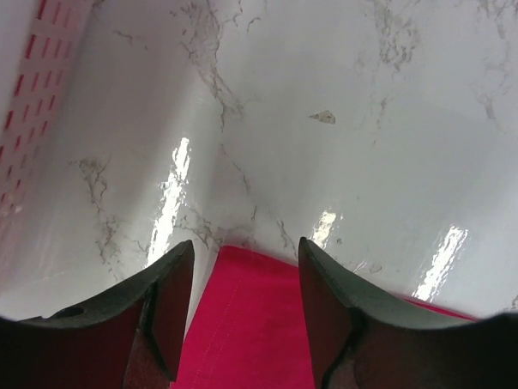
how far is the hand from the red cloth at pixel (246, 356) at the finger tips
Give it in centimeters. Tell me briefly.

Measured from the fingertips, the red cloth at pixel (246, 356) is 7.7 cm away.

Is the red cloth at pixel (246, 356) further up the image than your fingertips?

No.

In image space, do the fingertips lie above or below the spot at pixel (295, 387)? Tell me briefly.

The fingertips appear above the spot at pixel (295, 387) in the camera image.

